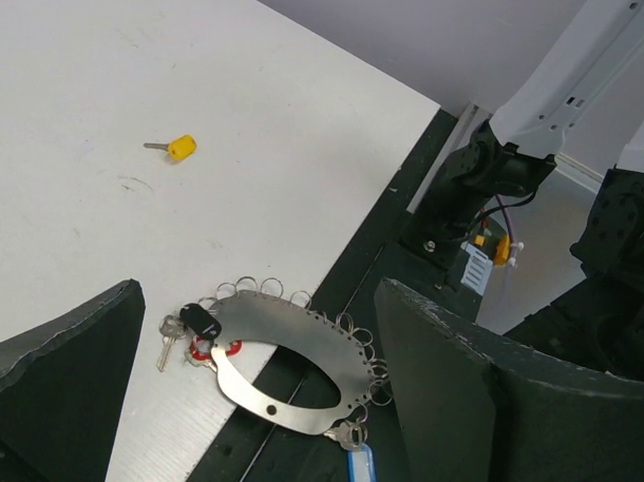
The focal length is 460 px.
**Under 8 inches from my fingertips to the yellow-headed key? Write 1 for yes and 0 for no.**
0

